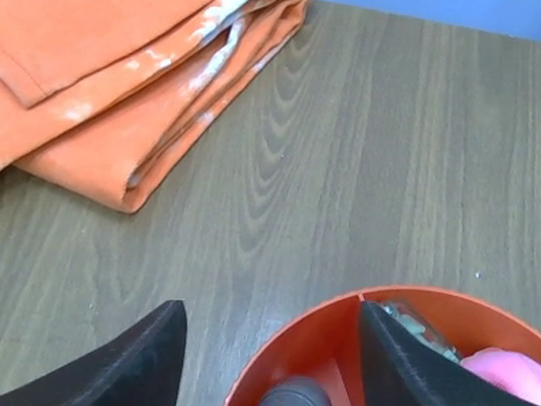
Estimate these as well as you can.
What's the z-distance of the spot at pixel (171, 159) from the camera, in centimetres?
I'd say 33.9 centimetres.
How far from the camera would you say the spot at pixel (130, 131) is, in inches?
12.9 inches from the camera.
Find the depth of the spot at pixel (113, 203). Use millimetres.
Around 310 millimetres.
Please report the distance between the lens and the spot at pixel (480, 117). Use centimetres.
36.9 centimetres.
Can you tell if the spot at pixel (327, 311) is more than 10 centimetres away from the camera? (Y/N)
Y
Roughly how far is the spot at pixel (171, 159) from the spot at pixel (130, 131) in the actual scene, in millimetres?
They're about 30 millimetres apart.
